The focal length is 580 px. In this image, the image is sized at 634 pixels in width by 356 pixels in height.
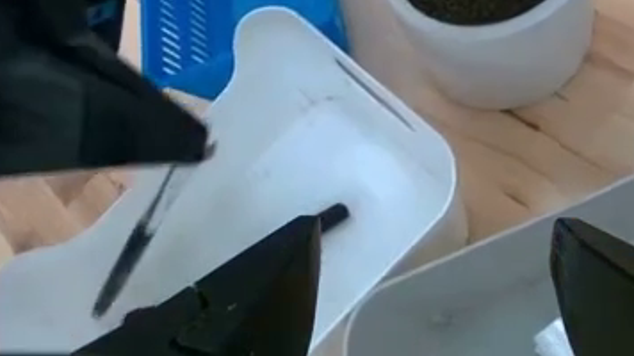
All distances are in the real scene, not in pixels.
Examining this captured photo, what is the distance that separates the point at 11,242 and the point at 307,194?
0.697ft

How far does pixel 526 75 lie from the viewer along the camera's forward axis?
0.837ft

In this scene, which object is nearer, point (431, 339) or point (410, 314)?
point (410, 314)

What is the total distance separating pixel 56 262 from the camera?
0.978 ft

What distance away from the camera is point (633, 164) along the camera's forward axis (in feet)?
0.841

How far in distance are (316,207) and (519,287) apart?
4.50 inches

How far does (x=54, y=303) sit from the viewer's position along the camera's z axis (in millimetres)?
302

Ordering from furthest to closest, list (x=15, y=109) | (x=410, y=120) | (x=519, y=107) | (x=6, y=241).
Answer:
(x=6, y=241), (x=519, y=107), (x=410, y=120), (x=15, y=109)

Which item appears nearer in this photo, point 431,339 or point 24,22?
point 24,22

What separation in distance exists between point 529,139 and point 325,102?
117 mm

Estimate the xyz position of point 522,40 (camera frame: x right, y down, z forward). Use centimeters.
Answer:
(8.5, -5.7, 22.9)

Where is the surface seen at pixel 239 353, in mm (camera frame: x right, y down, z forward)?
(-8, 20, 68)

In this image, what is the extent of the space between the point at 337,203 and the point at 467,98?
0.088m

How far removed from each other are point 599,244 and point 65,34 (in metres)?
0.175

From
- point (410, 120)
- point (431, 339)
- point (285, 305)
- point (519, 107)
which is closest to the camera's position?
point (285, 305)

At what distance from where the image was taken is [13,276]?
284 millimetres

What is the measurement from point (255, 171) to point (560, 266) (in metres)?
0.250

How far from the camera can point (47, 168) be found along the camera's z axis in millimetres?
188

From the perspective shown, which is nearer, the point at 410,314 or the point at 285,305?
the point at 285,305

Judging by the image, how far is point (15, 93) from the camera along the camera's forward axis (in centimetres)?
17.4

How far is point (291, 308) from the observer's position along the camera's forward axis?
8.8 centimetres

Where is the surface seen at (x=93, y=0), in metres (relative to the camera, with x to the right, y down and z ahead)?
(-0.094, -0.076, 0.255)

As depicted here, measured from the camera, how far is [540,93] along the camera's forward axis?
0.902 ft
